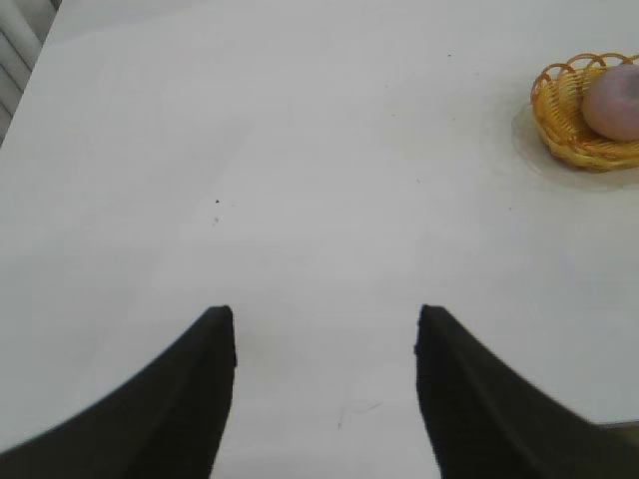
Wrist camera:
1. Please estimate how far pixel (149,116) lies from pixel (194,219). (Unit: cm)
About 13.4 centimetres apart.
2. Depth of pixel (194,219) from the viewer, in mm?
I'd estimate 418 millimetres.
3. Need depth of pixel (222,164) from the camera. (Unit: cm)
Maybe 45.1 centimetres.
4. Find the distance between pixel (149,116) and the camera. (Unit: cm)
Around 48.7 centimetres.
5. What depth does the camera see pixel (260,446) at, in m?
Maybe 0.319 metres.
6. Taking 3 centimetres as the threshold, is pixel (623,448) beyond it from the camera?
yes
